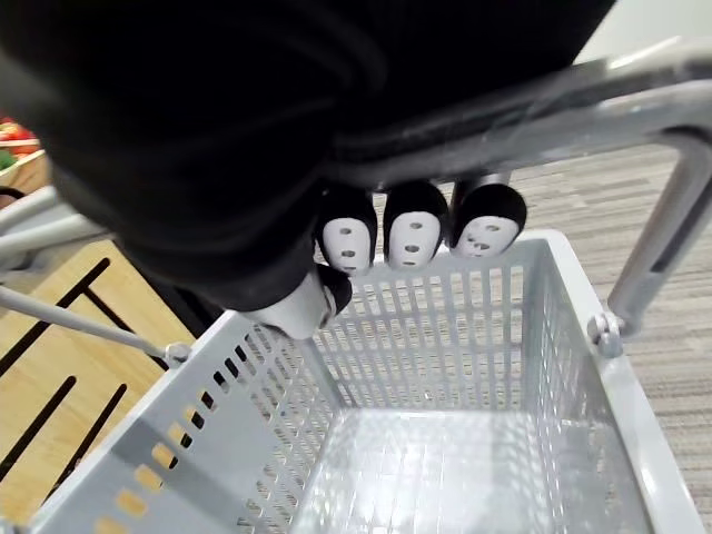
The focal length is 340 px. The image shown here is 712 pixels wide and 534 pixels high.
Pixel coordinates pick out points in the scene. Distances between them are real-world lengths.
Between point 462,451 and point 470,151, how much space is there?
13.43 inches

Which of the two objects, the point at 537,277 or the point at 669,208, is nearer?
the point at 669,208

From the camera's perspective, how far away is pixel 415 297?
0.983ft

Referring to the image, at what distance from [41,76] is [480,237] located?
0.092 metres

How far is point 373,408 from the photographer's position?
398 mm

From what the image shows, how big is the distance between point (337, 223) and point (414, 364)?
0.949ft

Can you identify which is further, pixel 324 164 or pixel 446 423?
pixel 446 423

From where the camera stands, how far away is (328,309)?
0.112 m

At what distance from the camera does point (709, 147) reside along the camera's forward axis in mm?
55

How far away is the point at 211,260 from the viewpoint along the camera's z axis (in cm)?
6.6

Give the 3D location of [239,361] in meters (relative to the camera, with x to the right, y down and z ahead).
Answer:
(-0.089, 0.067, 0.278)

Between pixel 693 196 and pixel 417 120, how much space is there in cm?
5.8

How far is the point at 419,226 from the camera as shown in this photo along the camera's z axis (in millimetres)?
85

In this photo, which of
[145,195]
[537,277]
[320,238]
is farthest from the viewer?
[537,277]

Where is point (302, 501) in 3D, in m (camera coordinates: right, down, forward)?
(-0.044, 0.216, 0.328)

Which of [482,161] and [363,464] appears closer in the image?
[482,161]

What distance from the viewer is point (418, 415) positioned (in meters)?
0.376

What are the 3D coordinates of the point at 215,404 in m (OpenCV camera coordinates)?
(-0.099, 0.094, 0.253)

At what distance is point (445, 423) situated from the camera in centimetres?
35.8

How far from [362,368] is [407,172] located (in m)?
0.322

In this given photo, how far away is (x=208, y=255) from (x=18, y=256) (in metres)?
0.074

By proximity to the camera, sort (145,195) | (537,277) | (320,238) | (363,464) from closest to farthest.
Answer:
1. (145,195)
2. (320,238)
3. (537,277)
4. (363,464)

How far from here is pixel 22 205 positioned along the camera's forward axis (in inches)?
3.38
